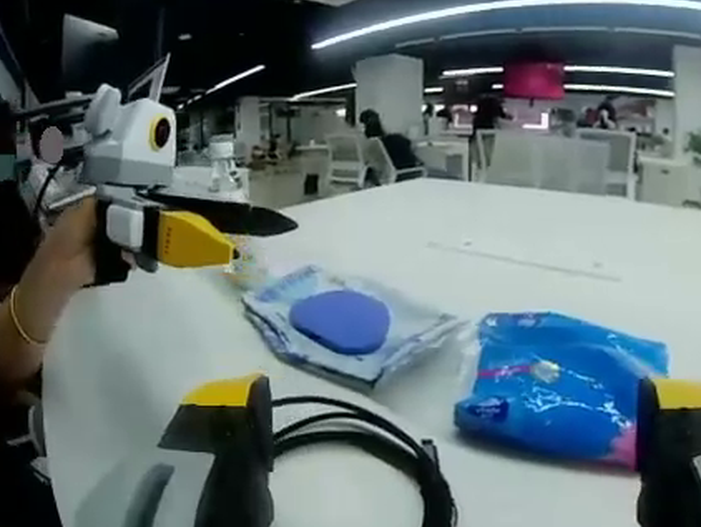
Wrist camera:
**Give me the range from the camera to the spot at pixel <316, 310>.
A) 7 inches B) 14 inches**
B

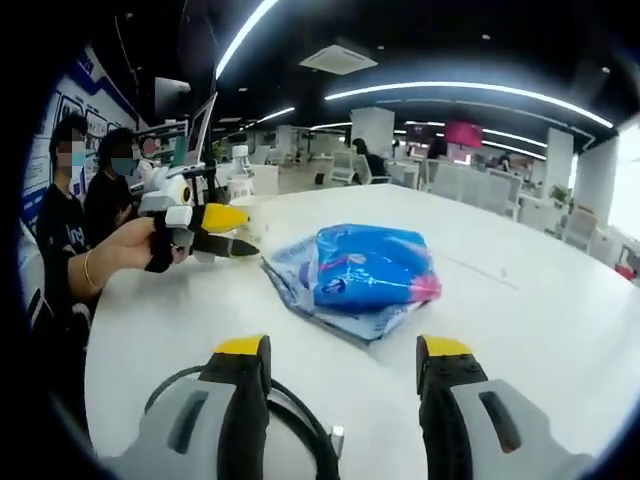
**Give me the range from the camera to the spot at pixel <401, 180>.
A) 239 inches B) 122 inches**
B

